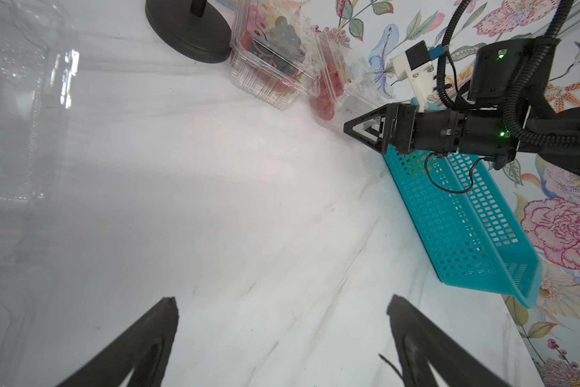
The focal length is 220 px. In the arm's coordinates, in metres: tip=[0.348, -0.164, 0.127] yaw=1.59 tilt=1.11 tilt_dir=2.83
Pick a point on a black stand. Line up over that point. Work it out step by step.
Black stand: at (186, 21)
Spot straight below the gripper: (206, 319)
Error right in the picture: about -0.087 m
Error up in the picture: about 0.307 m
Picture right, in the arm's axes = (cos(yaw), sin(yaw)) = (cos(1.59), sin(1.59)) = (-0.019, 1.000)
Picture up, in the arm's axes = (-sin(yaw), cos(yaw)) = (-1.000, -0.019)
Move = error right * picture right + error up * picture up = -0.087 * (-0.019, 1.000) + 0.307 * (-1.000, -0.019) = (-0.305, -0.093) m
Target = tip + move = (0.348, -0.164) + (-0.305, -0.093) = (0.043, -0.257) m
Distance to move = sqrt((-0.305)^2 + (-0.093)^2) = 0.319 m
Lined up before the move (within 0.02 m)? 0.319 >= 0.02, so no
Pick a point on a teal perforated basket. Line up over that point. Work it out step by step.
Teal perforated basket: at (476, 243)
Spot straight below the gripper: (206, 319)
Error right in the picture: about 0.361 m
Error up in the picture: about 0.092 m
Picture right, in the arm's axes = (cos(yaw), sin(yaw)) = (cos(1.59), sin(1.59)) = (-0.019, 1.000)
Picture up, in the arm's axes = (-sin(yaw), cos(yaw)) = (-1.000, -0.019)
Move = error right * picture right + error up * picture up = 0.361 * (-0.019, 1.000) + 0.092 * (-1.000, -0.019) = (-0.099, 0.359) m
Target = tip + move = (0.348, -0.164) + (-0.099, 0.359) = (0.249, 0.195) m
Distance to move = sqrt((-0.099)^2 + 0.359^2) = 0.372 m
Lined up before the move (within 0.02 m)? 0.372 >= 0.02, so no
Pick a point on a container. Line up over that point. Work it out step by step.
Container: at (272, 55)
Spot straight below the gripper: (206, 319)
Error right in the picture: about 0.014 m
Error up in the picture: about 0.262 m
Picture right, in the arm's axes = (cos(yaw), sin(yaw)) = (cos(1.59), sin(1.59)) = (-0.019, 1.000)
Picture up, in the arm's axes = (-sin(yaw), cos(yaw)) = (-1.000, -0.019)
Move = error right * picture right + error up * picture up = 0.014 * (-0.019, 1.000) + 0.262 * (-1.000, -0.019) = (-0.262, 0.009) m
Target = tip + move = (0.348, -0.164) + (-0.262, 0.009) = (0.086, -0.155) m
Distance to move = sqrt((-0.262)^2 + 0.009^2) = 0.262 m
Lined up before the move (within 0.02 m)? 0.262 >= 0.02, so no
